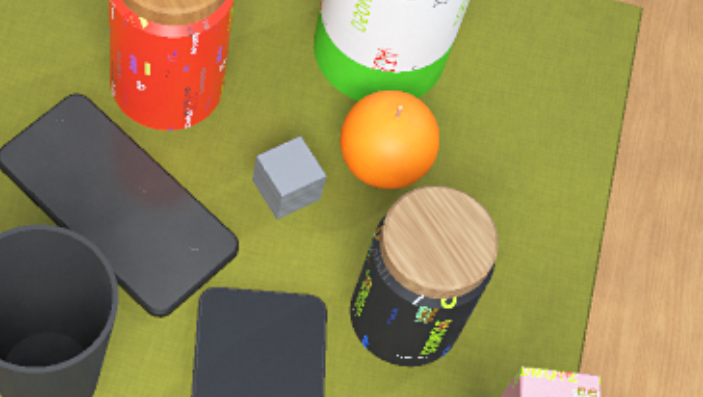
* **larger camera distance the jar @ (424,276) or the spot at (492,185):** The spot at (492,185)
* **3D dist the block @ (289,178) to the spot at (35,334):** 7.0 in
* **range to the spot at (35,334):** 32.4 in
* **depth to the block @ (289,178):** 34.1 in
